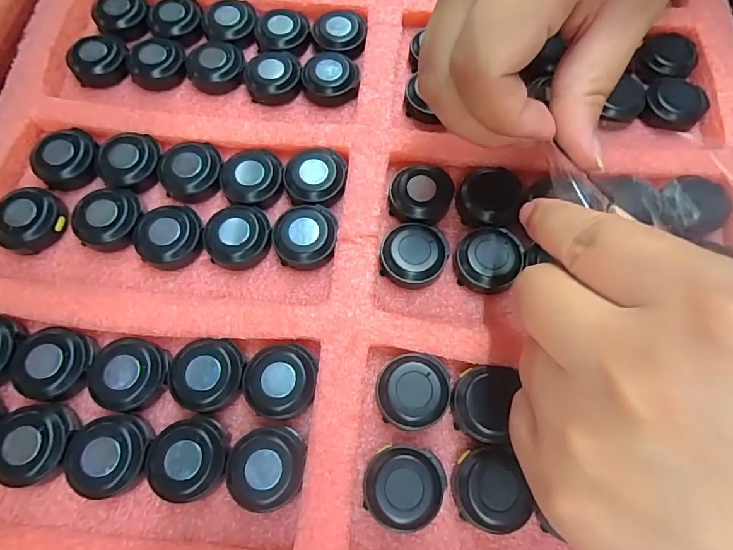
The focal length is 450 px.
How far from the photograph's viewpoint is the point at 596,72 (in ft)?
0.50

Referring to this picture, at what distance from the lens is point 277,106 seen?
0.24 meters

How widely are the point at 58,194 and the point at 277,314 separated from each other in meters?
0.13

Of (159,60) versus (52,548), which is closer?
(52,548)

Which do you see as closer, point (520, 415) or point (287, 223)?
point (520, 415)

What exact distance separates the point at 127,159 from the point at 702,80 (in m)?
0.30

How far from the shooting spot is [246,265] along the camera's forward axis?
0.683ft

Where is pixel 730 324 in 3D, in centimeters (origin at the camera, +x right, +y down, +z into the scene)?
(7.3, 1.0, 8.9)

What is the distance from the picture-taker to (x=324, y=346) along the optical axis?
18.5 centimetres

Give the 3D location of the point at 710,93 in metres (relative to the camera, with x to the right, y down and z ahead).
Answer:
(0.179, -0.095, 0.232)

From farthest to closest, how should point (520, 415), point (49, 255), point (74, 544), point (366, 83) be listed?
point (366, 83) > point (49, 255) > point (74, 544) > point (520, 415)

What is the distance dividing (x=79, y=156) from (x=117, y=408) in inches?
4.84

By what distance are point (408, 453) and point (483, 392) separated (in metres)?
0.04

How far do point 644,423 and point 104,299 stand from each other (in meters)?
0.20

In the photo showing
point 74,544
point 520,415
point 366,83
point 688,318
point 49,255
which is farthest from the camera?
point 366,83

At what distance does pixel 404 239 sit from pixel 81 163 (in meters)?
0.16

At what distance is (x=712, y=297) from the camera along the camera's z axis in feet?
0.31

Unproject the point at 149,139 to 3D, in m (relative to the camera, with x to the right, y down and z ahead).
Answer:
(-0.108, -0.068, 0.223)

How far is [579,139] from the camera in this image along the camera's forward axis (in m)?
0.16

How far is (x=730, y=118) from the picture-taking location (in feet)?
0.73

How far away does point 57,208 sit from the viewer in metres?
0.21

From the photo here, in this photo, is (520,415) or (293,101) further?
(293,101)

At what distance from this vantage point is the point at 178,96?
24.2 centimetres
